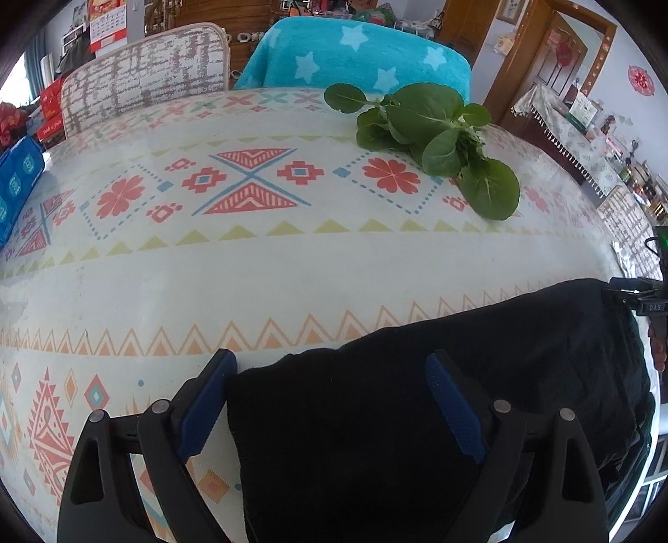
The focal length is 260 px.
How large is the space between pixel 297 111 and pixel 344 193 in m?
0.16

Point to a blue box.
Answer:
[16, 184]

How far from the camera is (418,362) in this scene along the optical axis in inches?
4.70

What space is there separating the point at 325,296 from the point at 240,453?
94 mm

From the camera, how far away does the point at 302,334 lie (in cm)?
13.1

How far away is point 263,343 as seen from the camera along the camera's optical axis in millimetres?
125

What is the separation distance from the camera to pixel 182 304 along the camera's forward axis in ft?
0.42

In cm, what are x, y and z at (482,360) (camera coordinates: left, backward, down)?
(-8.7, -12.5, 4.6)

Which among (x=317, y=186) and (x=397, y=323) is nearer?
(x=397, y=323)

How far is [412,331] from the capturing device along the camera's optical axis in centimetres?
13.0

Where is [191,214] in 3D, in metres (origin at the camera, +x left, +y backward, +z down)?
(0.100, -0.158, -0.047)

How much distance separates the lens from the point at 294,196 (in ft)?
0.59

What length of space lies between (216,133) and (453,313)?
0.27 m

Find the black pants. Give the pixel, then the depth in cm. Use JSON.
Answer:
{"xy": [375, 411], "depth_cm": 10.6}

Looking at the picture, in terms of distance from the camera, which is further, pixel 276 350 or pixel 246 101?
pixel 246 101

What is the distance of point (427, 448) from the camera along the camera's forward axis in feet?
0.32

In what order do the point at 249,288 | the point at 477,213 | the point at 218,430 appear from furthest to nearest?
the point at 477,213
the point at 249,288
the point at 218,430

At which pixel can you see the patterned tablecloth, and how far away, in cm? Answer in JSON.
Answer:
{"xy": [250, 267], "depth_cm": 14.5}

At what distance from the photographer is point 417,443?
9.8 centimetres

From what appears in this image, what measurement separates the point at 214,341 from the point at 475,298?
0.551 ft
